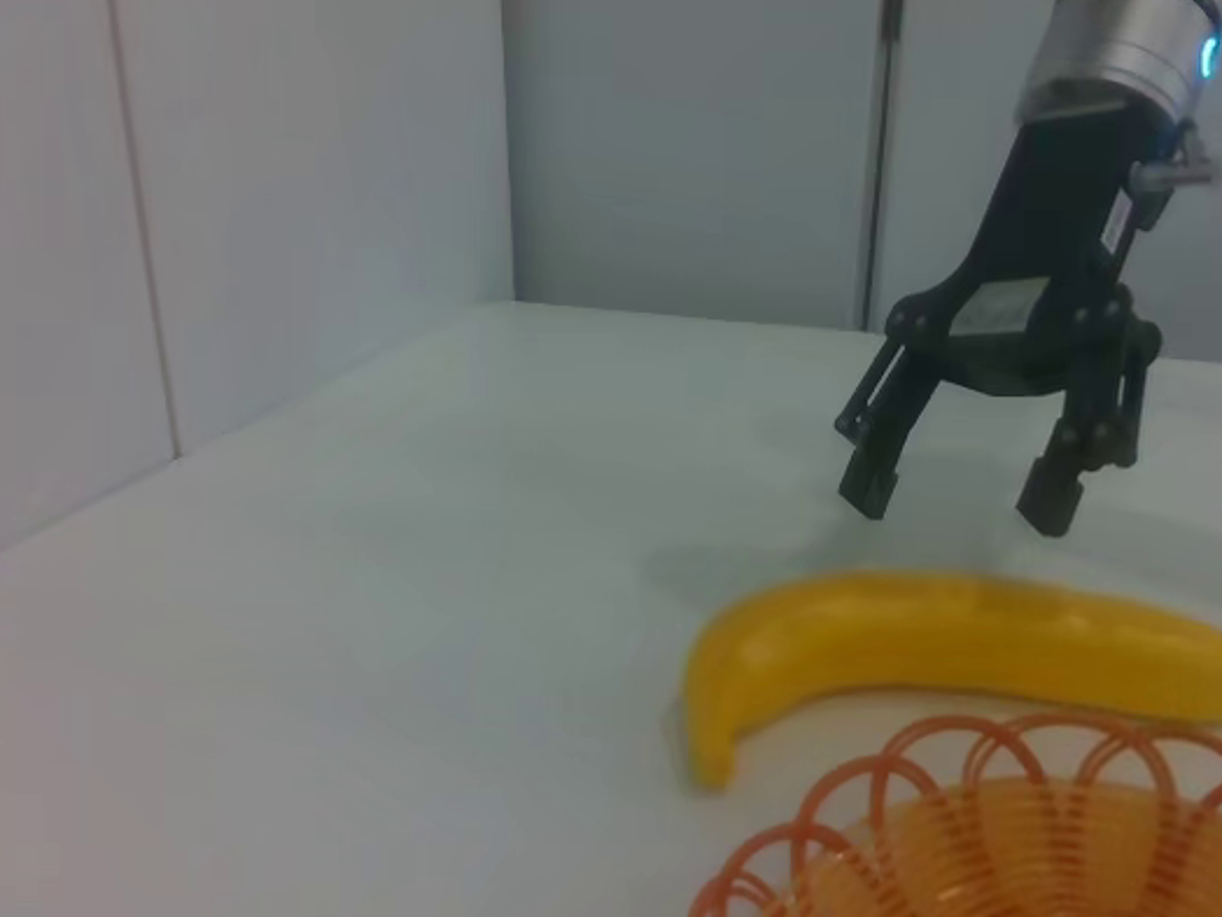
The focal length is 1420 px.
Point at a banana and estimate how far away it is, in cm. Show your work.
Position in the image: (964, 652)
Opposite edges: (684, 694), (1209, 626)
Span in the image = √((1209 − 684)² + (694 − 626)²) = 529 px
Real span ≈ 16.7 cm
Depth = focal length × real span / span in the image = 1420 × 16.7 / 529 = 44.8 cm
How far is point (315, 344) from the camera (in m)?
0.783
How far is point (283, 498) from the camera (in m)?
0.643
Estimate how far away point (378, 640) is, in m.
0.512
